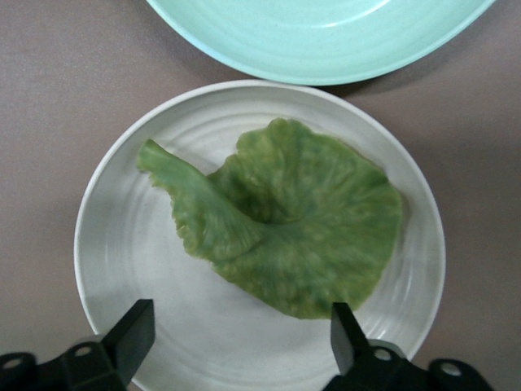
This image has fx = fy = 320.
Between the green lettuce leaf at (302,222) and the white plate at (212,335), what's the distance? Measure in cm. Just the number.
9.5
